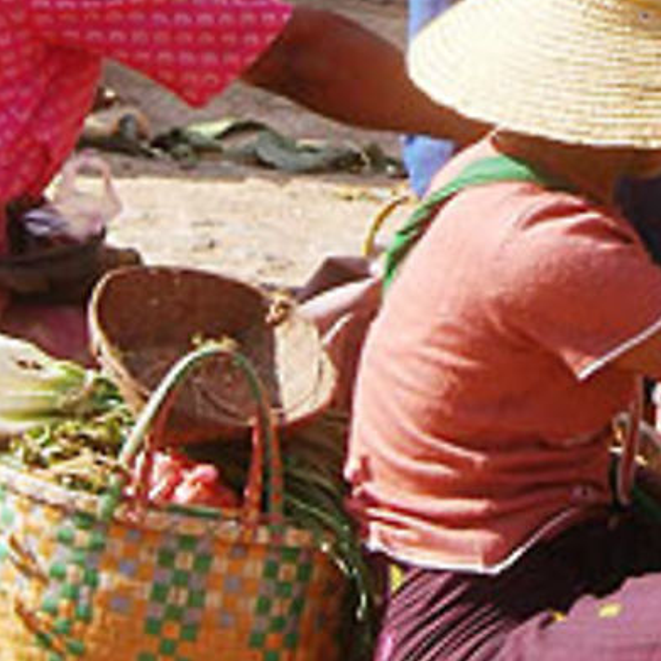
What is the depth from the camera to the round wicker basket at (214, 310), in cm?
407.8
